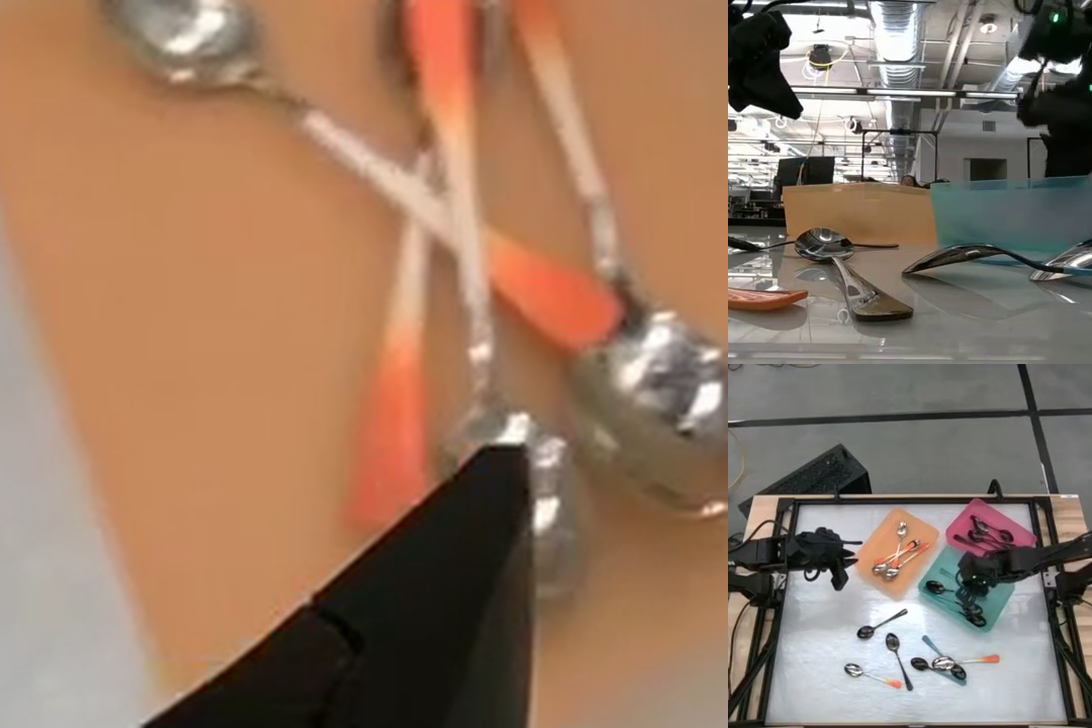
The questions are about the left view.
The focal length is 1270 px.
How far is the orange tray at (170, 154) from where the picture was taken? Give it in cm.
about 32.1 centimetres
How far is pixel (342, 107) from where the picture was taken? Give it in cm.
about 32.7 centimetres
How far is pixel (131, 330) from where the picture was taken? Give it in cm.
about 29.9 centimetres
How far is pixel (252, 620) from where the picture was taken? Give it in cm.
about 26.9 centimetres
